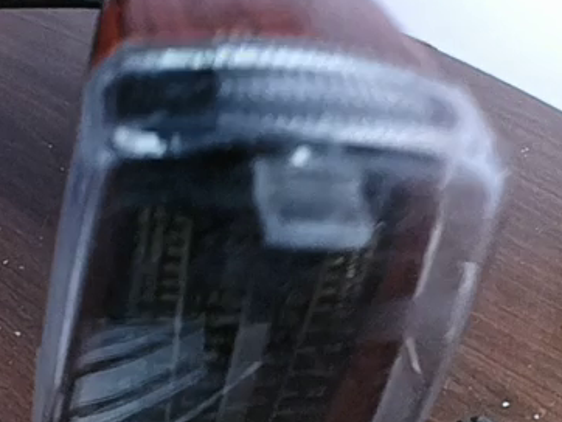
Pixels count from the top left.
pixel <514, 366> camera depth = 0.28 m.
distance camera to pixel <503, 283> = 0.33 m.
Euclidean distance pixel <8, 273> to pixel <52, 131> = 0.12 m.
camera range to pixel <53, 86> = 0.37 m.
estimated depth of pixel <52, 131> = 0.33 m.
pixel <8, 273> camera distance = 0.24 m.
